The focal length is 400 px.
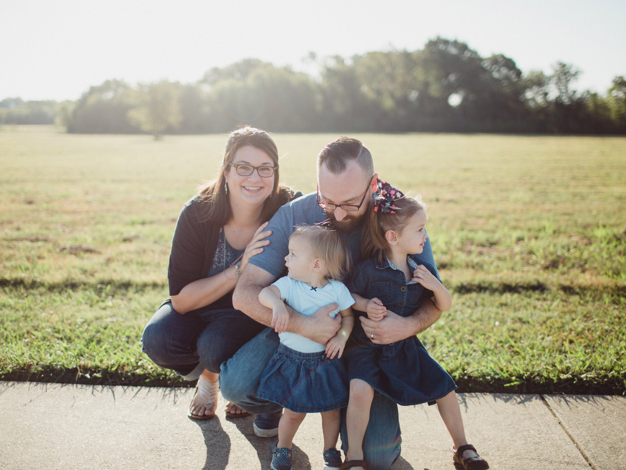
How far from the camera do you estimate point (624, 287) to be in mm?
3878

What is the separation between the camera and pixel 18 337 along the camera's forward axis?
2983 mm

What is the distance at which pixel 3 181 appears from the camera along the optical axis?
10.0 metres

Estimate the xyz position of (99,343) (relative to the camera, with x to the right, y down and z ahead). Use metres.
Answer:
(-1.61, 0.82, 2.99)

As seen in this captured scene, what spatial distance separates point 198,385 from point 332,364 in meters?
0.91

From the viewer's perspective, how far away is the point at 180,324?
237 cm

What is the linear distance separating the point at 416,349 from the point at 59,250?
4.69 metres

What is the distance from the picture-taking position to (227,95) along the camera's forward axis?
5364 cm

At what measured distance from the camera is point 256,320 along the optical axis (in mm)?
2159

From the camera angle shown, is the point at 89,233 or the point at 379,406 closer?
the point at 379,406

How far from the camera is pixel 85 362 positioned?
2666 mm

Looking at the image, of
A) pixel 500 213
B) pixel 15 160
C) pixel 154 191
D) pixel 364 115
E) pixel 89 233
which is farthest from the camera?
pixel 364 115

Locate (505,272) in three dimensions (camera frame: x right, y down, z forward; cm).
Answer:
(201, 39, 430)

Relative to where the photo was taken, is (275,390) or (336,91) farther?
(336,91)

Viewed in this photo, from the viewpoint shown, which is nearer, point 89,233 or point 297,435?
point 297,435

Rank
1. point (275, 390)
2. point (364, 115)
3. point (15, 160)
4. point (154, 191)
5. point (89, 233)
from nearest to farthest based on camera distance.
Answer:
point (275, 390) < point (89, 233) < point (154, 191) < point (15, 160) < point (364, 115)

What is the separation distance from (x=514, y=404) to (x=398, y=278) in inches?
43.2

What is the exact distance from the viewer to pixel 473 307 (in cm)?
364

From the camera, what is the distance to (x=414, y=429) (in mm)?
2239

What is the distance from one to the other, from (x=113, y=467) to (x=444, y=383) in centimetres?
166

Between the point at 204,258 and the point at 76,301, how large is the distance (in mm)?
1921

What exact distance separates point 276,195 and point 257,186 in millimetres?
237

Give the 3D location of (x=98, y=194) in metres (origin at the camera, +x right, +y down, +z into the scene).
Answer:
(-4.76, -0.90, 8.82)
